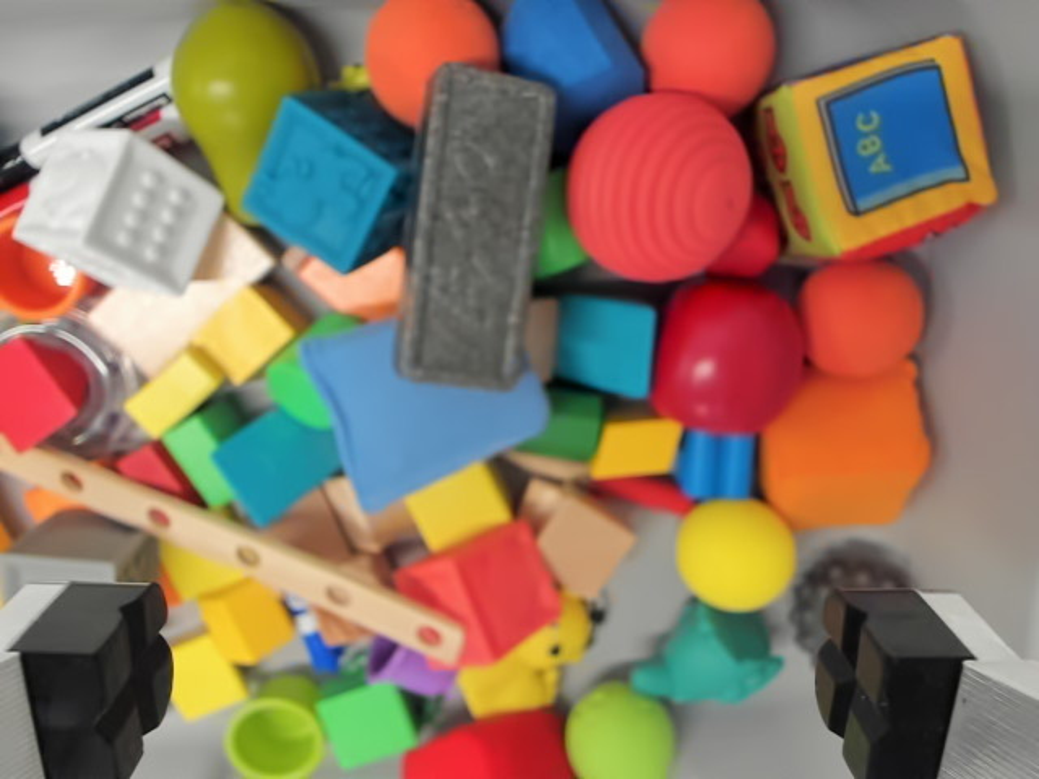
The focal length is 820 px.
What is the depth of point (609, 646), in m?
0.49
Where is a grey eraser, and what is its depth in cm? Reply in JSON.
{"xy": [474, 228], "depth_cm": 33.9}
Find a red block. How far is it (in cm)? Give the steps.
Position in the image: (482, 589)
Opposite edges: (458, 546), (506, 652)
Apparent span = √((506 − 458)² + (652 − 546)²) = 116 px
Real span ≈ 5.7 cm
Depth = focal length × real span / apparent span = 820 × 5.7 / 116 = 40.3 cm
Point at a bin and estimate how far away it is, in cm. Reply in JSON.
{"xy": [991, 349], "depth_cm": 41.9}
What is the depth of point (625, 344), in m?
0.40
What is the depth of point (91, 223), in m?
0.35
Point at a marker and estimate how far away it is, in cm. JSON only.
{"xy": [88, 114], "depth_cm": 39.9}
